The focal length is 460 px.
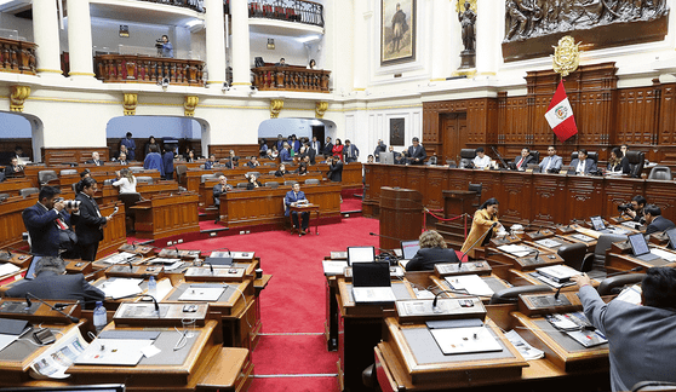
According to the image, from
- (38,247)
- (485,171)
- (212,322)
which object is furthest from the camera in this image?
(485,171)

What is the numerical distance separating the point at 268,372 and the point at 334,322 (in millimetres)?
808

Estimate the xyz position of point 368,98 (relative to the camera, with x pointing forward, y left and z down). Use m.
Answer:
(17.61, -1.19, -3.75)

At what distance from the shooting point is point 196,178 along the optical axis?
12122 mm

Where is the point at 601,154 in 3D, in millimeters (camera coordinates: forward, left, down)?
(10646, -6144, -974)

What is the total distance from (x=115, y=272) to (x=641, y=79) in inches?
434

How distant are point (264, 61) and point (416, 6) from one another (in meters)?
7.17

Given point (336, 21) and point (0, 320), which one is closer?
point (0, 320)

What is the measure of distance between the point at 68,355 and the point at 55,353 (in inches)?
2.9

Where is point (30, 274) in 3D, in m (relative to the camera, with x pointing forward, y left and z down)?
(3.97, 2.63, 0.67)

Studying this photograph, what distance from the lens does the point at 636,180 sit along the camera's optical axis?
24.3 feet

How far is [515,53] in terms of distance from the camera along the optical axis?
12.6 m

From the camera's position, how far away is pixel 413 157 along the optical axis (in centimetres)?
1216

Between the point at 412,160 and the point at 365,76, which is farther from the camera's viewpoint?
the point at 365,76

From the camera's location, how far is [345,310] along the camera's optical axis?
3.34 meters

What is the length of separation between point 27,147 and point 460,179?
14.9 meters

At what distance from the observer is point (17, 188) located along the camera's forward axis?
9.40 m

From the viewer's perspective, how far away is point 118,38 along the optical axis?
680 inches

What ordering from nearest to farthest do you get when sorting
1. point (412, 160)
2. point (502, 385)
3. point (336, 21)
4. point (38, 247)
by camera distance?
point (502, 385) < point (38, 247) < point (412, 160) < point (336, 21)

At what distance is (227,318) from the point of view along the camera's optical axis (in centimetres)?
349

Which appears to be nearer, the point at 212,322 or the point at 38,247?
the point at 212,322

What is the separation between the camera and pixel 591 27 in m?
10.8

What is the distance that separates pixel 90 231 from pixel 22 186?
5.11 metres
